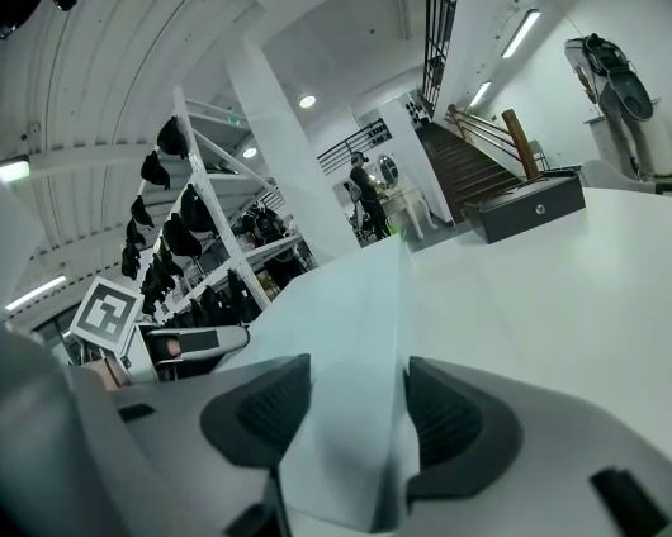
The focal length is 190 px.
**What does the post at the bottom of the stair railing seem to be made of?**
Brown wood

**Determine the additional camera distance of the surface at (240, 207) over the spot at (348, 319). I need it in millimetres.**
~1232 mm

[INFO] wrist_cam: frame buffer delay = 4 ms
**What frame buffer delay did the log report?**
The log reported a frame buffer delay of 4 ms.

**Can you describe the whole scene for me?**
A gripper is working at a white tabletop inside a bright, white-walled space that looks like a shop or studio. Black caps and bags hang on a white rack to the left, and a person in dark clothes stands in the background near a staircase. Another mannequin-like figure with a bag is at the upper right.

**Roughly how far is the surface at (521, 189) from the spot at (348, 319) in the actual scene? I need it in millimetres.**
~499 mm

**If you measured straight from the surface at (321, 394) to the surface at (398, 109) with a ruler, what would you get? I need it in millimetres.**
~3599 mm

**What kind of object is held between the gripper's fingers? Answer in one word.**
Box

